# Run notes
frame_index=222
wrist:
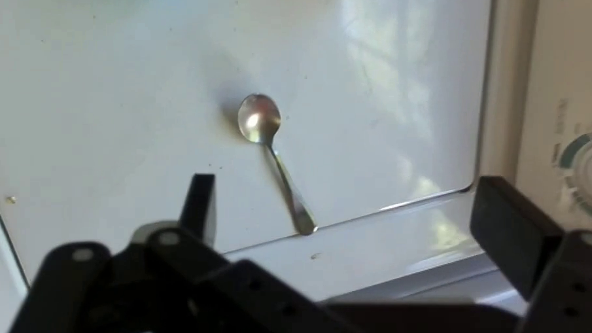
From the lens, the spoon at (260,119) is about 15.7 in away.
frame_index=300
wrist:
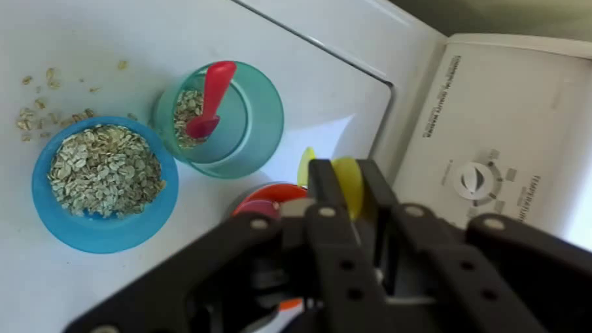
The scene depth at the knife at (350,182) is 6.3 in.
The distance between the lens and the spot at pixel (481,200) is 19.4 in.
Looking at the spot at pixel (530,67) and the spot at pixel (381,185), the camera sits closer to the spot at pixel (381,185).
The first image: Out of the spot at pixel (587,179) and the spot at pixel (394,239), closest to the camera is the spot at pixel (587,179).
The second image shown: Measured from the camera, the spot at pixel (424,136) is 22.5 in away.
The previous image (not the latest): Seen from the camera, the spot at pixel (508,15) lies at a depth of 17.5 in.
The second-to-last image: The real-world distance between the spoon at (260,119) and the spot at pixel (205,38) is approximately 3.2 in.
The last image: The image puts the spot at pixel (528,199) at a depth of 18.1 in.
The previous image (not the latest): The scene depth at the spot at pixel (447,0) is 16.7 in.
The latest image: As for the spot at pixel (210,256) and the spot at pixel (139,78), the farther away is the spot at pixel (139,78).
